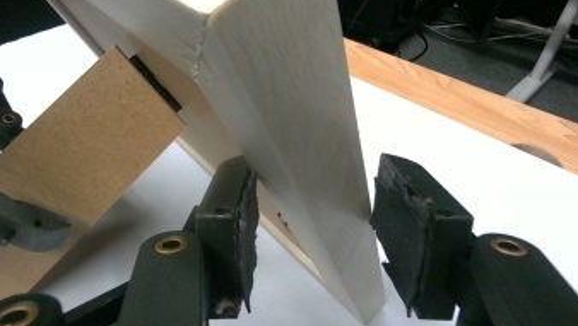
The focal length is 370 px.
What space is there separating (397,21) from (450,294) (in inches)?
69.52

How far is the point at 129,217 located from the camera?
26.0 centimetres

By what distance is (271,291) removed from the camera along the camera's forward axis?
0.718 ft

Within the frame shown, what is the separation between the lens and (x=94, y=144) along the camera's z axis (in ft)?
0.559

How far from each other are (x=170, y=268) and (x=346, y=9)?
5.389 feet

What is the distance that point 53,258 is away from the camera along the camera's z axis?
192 millimetres

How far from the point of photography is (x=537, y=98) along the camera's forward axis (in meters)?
1.439

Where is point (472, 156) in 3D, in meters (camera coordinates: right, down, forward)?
(0.148, -0.005, 0.303)

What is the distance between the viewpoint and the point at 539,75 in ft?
4.816

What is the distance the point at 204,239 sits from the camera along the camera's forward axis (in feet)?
0.231

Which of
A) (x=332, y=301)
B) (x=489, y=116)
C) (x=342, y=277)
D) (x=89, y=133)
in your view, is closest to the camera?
(x=342, y=277)

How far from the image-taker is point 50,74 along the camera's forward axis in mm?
406

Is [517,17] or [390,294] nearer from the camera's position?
[390,294]

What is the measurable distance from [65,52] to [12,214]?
359 millimetres

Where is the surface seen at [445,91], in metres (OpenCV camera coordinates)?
(0.168, -0.077, 0.405)

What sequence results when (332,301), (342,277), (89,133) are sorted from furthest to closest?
(332,301) → (89,133) → (342,277)

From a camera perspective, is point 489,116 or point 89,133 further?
point 489,116

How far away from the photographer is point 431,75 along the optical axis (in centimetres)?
42.7

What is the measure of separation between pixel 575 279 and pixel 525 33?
1.862 metres

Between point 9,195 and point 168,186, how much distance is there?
12.1 centimetres

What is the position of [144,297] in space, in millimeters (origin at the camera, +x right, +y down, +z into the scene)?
(-21, 20, 54)

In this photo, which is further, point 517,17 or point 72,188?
point 517,17
